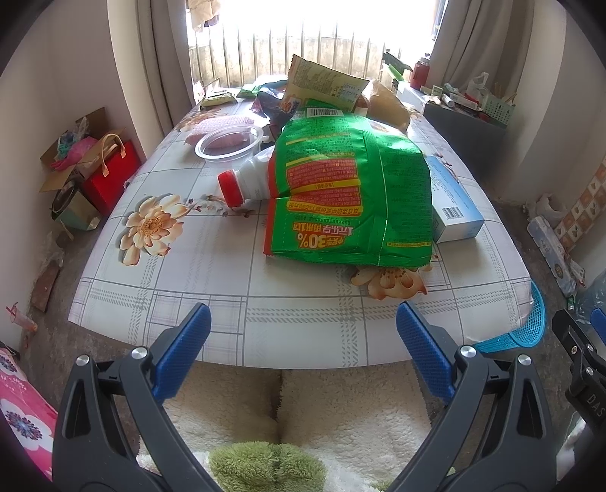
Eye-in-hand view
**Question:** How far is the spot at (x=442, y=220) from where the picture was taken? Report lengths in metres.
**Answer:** 0.211 metres

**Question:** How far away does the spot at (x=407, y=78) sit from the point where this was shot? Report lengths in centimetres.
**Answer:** 116.5 centimetres

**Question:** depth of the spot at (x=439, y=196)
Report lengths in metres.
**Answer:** 0.232 metres

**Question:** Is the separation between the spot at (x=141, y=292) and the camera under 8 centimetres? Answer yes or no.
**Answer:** no

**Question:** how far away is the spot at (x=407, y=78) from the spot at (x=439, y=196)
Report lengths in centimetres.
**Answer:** 149.4 centimetres

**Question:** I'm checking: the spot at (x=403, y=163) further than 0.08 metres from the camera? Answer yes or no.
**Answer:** yes

